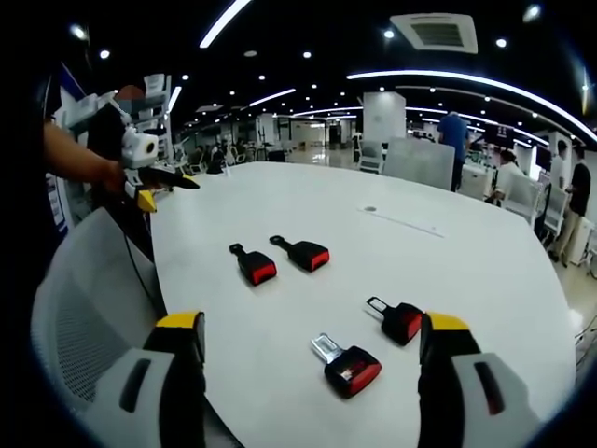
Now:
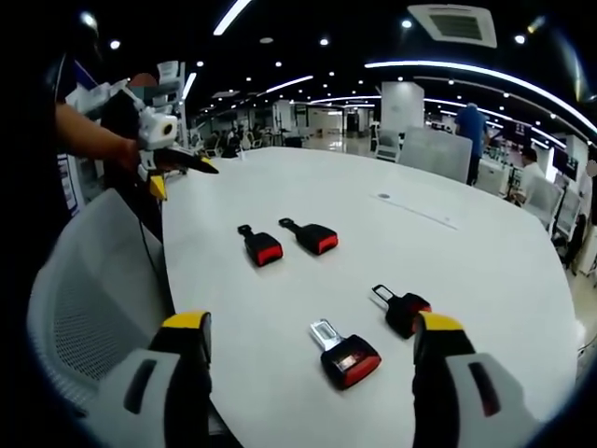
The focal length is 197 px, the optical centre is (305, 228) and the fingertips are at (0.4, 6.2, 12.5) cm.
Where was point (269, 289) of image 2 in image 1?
[266, 307]
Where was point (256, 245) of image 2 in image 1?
[249, 263]
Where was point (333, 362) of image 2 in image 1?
[337, 373]
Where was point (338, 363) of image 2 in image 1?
[342, 373]
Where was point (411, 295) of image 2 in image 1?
[405, 305]
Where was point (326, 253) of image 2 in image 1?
[318, 269]
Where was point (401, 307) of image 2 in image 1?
[396, 317]
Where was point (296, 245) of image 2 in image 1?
[288, 262]
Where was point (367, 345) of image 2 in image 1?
[368, 355]
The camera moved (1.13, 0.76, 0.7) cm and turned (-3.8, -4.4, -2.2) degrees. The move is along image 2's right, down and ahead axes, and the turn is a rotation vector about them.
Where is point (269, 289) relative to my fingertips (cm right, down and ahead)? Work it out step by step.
Match in image 1: (266, 307)
Lens distortion: too large to triangulate
Estimated depth ≈ 27.1 cm
Right of the camera ≈ -5.2 cm
Down from the camera ≈ 8.8 cm
From the fingertips = (right, down, depth) − fingertips = (-5.2, 8.8, 27.1) − (0.4, 6.2, 12.5) = (-5.6, 2.6, 14.6) cm
Would the fingertips close on that exact spot? no
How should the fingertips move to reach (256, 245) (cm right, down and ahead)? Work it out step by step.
Match in image 1: (249, 263)
Lens distortion: small
Corrected for the turn = (249, 263) rotated by (3.8, 4.4, 2.2) degrees = (264, 247)
Parallax in x = 264 − 256 = 8 px, too small to triangulate
Estimated depth ≈ 31.8 cm
Right of the camera ≈ -8.2 cm
Down from the camera ≈ 2.7 cm
From the fingertips = (right, down, depth) − fingertips = (-8.2, 2.7, 31.8) − (0.4, 6.2, 12.5) = (-8.6, -3.5, 19.3) cm
Would the fingertips close on that exact spot? no
